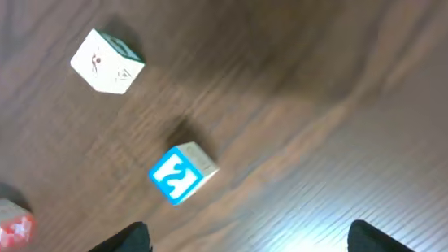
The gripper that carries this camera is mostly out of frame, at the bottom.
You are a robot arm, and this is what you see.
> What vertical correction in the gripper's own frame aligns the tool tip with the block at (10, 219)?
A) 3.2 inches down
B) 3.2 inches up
A)
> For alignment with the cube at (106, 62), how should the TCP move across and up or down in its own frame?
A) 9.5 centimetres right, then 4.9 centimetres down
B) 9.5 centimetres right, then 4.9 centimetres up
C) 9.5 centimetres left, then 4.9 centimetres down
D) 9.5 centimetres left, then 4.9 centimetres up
D)
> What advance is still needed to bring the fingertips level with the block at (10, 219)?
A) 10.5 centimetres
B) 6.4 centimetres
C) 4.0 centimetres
A)
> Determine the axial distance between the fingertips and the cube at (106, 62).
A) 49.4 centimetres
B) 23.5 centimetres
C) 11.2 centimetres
C)
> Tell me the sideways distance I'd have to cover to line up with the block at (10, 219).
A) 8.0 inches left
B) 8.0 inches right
A)
